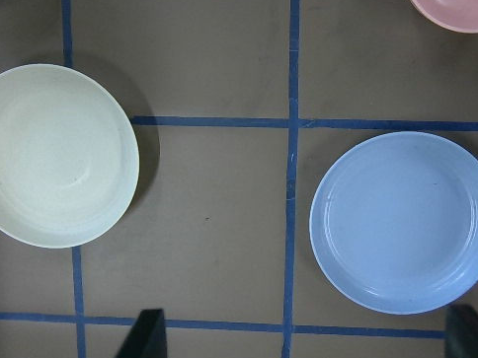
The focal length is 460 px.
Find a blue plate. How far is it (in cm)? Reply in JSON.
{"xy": [405, 222], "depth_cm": 50.5}
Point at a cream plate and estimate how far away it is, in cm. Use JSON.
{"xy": [47, 154], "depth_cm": 50.8}
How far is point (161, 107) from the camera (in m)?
0.50
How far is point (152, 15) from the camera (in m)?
0.49
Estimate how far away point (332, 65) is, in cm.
48.6
